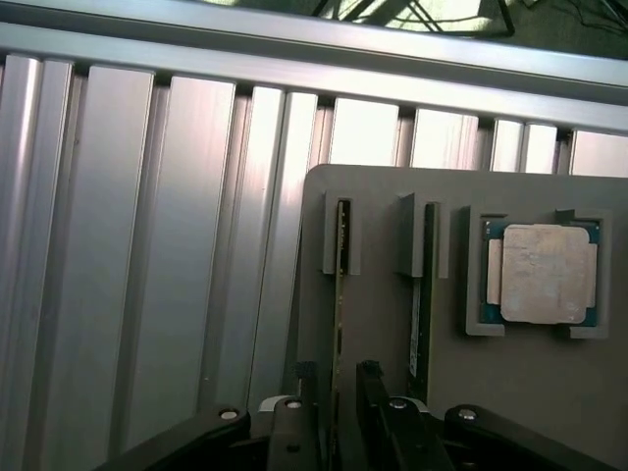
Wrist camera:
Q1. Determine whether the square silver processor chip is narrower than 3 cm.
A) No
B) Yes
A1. A

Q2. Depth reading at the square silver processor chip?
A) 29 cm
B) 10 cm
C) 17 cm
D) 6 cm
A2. C

